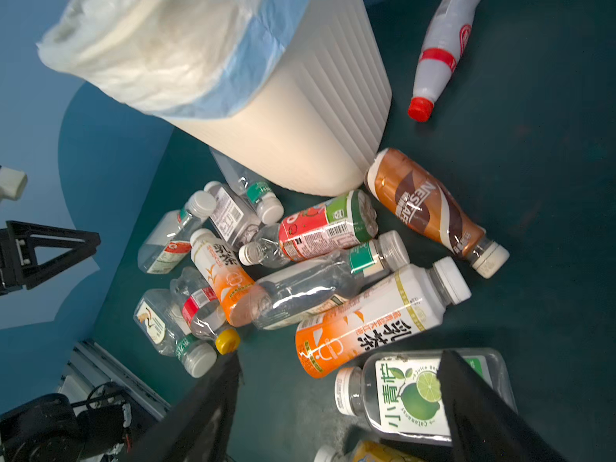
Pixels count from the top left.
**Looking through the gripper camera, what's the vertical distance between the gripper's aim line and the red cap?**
Around 53 millimeters up, I think.

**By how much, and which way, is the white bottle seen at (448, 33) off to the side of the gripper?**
Close to 150 millimeters right.

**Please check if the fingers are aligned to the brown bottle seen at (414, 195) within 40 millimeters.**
no

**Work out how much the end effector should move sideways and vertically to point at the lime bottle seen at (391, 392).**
55 millimeters right and 159 millimeters down should do it.

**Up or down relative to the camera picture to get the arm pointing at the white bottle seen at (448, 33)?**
Up, in its own frame.

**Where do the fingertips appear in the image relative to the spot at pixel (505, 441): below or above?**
The fingertips appear above the spot at pixel (505, 441) in the image.

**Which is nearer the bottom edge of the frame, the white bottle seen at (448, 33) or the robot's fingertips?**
The robot's fingertips are closer to the bottom edge than the white bottle seen at (448, 33).

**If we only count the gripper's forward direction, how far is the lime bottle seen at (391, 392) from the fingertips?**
Close to 86 millimeters.

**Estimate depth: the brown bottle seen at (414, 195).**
About 276 millimeters.

